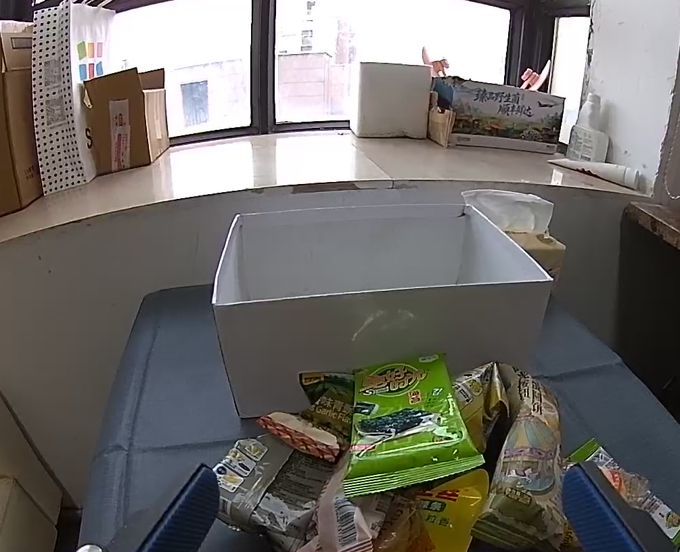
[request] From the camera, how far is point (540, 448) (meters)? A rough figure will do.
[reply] 0.24
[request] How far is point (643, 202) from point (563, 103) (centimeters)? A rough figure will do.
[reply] 35
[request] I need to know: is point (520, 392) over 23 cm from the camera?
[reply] Yep
